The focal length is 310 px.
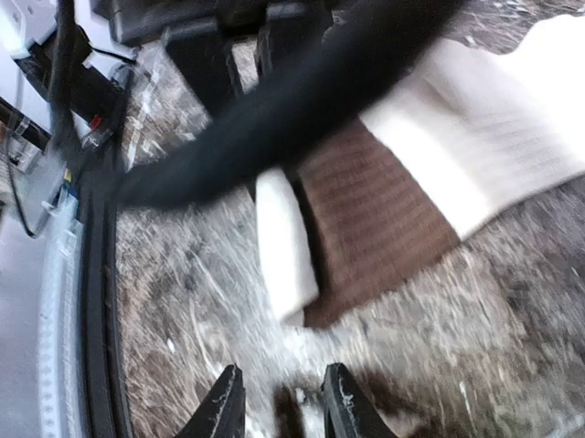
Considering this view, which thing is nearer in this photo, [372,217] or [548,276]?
[548,276]

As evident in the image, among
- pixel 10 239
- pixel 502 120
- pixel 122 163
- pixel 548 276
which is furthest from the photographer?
pixel 10 239

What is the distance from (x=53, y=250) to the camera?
25.8 cm

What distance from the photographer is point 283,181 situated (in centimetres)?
12.1

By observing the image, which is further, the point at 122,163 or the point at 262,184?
the point at 122,163

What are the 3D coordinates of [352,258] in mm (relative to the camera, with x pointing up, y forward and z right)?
(-15, 115, 26)

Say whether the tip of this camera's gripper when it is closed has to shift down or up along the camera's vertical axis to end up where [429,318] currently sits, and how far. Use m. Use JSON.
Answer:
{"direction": "up", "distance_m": 0.020}

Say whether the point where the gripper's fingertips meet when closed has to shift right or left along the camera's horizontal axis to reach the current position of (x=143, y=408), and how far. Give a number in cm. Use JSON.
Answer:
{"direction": "left", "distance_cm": 7.1}

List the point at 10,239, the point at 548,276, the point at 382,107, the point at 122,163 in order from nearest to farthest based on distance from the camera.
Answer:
the point at 548,276 < the point at 382,107 < the point at 122,163 < the point at 10,239

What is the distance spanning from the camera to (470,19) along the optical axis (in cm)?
14.0

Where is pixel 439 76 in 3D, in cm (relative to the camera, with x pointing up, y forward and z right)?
(7.1, 13.1, 7.7)

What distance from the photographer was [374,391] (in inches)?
3.48

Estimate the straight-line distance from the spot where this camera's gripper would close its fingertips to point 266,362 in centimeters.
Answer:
1.9

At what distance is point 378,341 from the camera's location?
0.096 metres

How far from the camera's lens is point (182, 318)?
141 mm

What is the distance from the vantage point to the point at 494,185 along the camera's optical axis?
0.098 metres

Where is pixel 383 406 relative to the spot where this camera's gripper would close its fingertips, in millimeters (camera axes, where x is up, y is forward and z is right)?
(-8, -9, 31)

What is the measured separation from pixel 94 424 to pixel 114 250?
12.0 centimetres

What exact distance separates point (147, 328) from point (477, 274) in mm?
155

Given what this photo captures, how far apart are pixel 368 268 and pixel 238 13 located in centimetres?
9.8

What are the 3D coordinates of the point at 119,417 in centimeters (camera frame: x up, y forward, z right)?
(-10.8, 13.1, -9.0)

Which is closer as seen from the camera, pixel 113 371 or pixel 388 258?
pixel 388 258

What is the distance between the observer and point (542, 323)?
7.1cm

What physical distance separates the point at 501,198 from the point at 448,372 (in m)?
0.064

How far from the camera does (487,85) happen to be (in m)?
0.116
